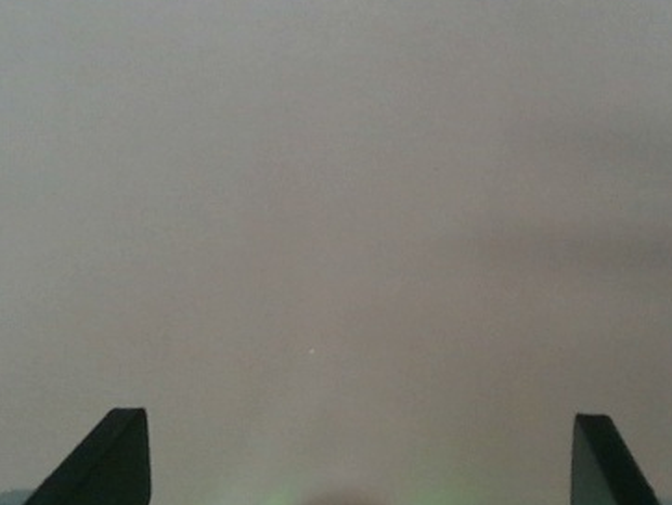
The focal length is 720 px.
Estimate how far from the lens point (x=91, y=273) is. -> Maybe 27.2 in.
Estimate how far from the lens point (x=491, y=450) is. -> Maybe 27.2 in.
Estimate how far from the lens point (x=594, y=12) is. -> Maybe 22.0 in.
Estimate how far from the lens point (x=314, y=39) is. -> Maybe 23.5 in.
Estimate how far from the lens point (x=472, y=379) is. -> Maybe 26.4 in.
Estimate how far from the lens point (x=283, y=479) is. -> Maybe 28.9 in.
